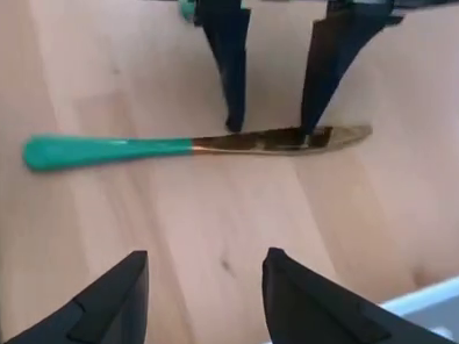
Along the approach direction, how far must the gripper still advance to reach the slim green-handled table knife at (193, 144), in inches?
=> 5.4
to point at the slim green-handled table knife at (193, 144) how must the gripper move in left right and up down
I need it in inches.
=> 0.0 to the left / 0.3 up
